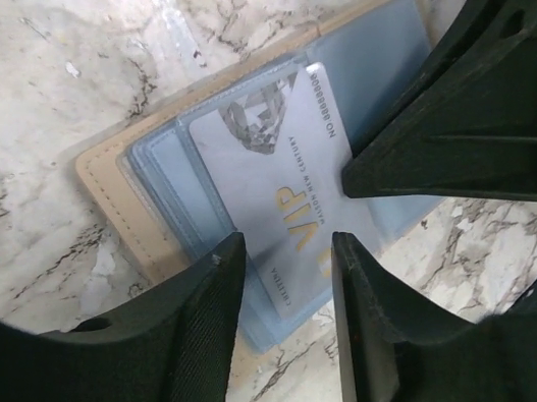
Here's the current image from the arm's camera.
depth of the white VIP credit card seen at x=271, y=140
A rough figure will do. Write numbers in words.
sixteen centimetres
